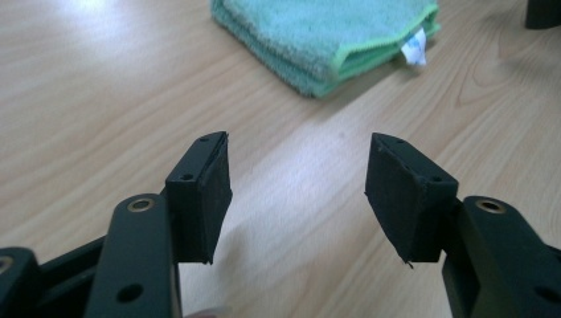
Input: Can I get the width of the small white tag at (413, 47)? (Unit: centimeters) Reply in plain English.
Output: The physical width of the small white tag at (413, 47) comes out to 1.5cm.
